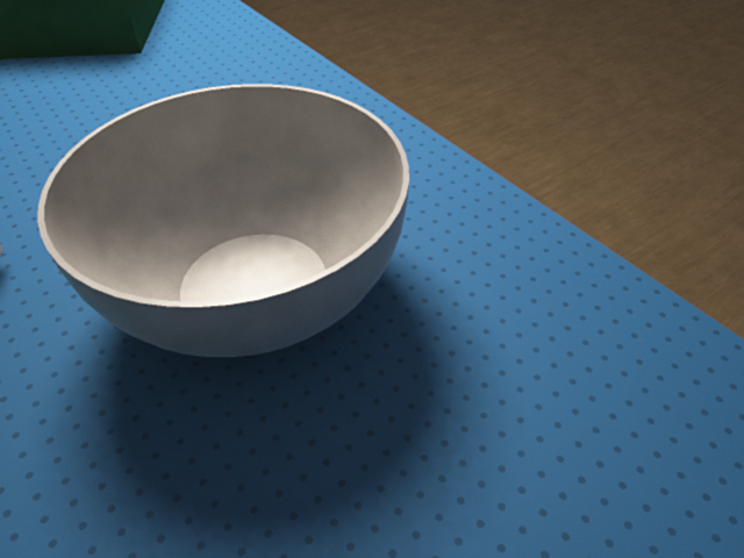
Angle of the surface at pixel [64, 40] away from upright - 0 deg
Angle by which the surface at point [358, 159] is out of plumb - 16 deg
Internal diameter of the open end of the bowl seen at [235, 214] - 144 mm
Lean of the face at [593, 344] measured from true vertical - 90 deg
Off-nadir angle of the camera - 44 deg
